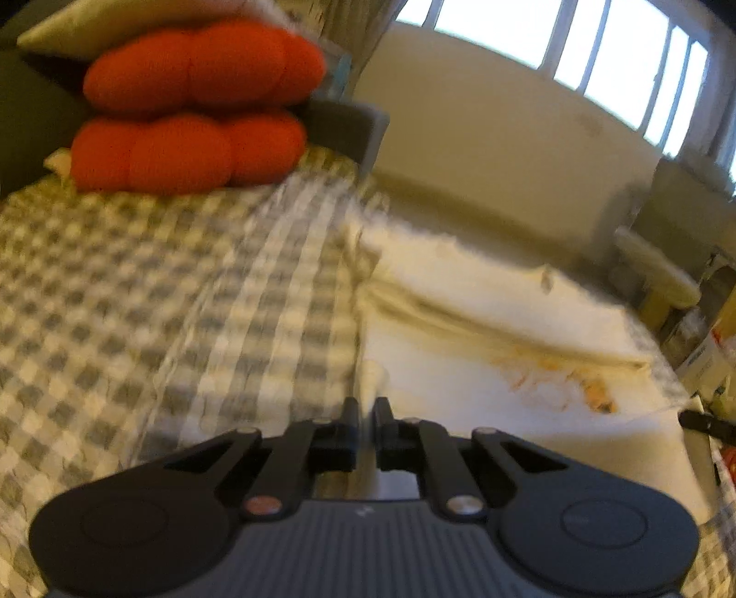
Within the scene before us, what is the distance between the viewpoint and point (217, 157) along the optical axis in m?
0.35

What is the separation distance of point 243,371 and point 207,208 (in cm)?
25.4

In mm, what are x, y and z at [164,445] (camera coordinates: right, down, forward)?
(-96, 59, 138)

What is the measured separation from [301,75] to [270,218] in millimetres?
248

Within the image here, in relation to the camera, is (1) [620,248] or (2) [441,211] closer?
(1) [620,248]

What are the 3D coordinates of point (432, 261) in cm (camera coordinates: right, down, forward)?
(6.8, -6.1, 33.0)

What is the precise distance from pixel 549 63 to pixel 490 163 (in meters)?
0.85

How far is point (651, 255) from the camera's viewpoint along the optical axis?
1035 mm

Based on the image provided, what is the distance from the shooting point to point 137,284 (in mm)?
235

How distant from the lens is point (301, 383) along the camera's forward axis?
0.618 ft

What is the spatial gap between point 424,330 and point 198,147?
33.0 centimetres

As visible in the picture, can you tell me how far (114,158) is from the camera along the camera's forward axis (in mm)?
295

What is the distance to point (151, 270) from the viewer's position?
9.88 inches

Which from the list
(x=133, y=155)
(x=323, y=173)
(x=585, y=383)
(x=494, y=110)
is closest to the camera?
(x=585, y=383)

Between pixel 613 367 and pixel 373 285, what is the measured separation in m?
0.28

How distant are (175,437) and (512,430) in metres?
0.20

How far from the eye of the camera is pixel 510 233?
210.6 cm

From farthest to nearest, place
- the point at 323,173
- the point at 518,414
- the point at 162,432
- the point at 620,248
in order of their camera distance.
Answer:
the point at 620,248 > the point at 323,173 > the point at 518,414 > the point at 162,432

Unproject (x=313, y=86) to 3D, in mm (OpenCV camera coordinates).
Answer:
(-77, -363, 431)

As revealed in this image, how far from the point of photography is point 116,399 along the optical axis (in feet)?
0.52

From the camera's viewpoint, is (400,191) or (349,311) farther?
(400,191)

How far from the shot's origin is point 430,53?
62.37 inches

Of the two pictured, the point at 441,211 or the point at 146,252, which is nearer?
the point at 146,252
